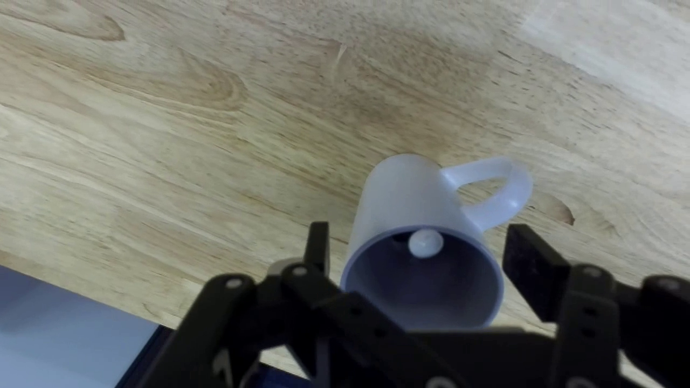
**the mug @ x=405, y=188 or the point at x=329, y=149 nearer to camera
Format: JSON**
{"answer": "mug @ x=405, y=188"}

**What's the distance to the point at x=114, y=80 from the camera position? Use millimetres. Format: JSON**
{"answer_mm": 303}

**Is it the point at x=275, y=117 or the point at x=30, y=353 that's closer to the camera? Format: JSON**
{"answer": "point at x=275, y=117"}

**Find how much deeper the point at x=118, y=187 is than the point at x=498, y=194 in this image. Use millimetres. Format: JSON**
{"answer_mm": 132}

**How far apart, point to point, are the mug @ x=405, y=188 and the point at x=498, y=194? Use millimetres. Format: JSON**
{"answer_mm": 51}

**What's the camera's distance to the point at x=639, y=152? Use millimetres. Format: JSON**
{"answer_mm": 292}

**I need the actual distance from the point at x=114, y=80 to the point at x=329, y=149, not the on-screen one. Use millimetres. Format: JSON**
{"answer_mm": 172}

